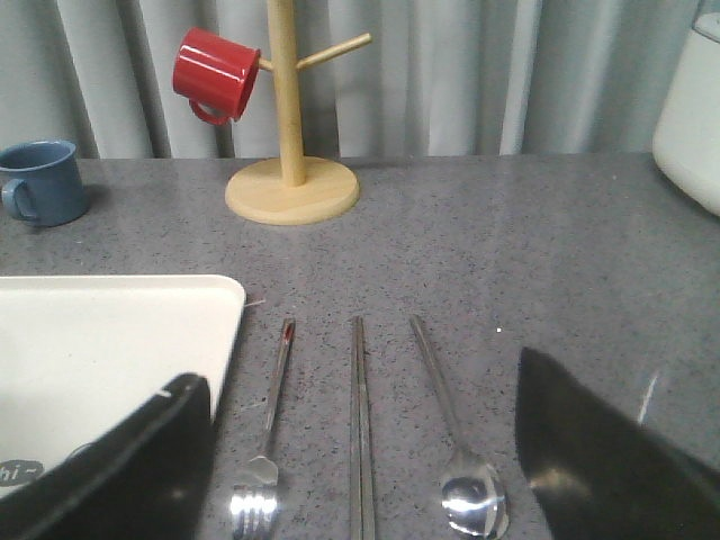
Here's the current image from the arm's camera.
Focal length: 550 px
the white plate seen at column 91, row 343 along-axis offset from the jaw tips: 27 cm.
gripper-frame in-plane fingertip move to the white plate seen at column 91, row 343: Left: 20 cm, then down: 14 cm.
